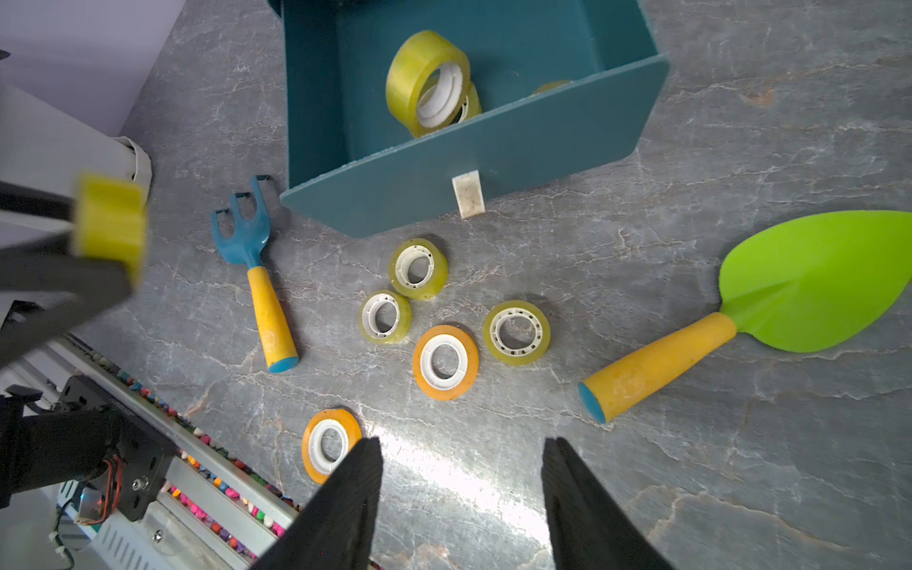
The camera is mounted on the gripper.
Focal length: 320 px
Q1. how far left-right is the yellow handle located at (615,388) relative to the hand
Give it in centimetres.
A1. right: 9.2 centimeters

Q2. You're looking through the wrist camera. How would you move to aim straight at the teal drawer located at (368,179)? Give it in centimetres.
A2. left: 4.5 centimeters, then up: 5.8 centimeters

Q3. Camera distance of the yellow-green tape roll located at (419,248)? Give it in centimetres.
A3. 27.3 centimeters

Q4. how far left-right is the yellow-green tape roll located at (419,248) relative to the hand
Give it in centimetres.
A4. left: 3.4 centimeters

Q5. How far in front of the end effector tip, along its axis, is the yellow handle located at (615,388)? Give it in centimetres.
A5. 8.0 centimeters

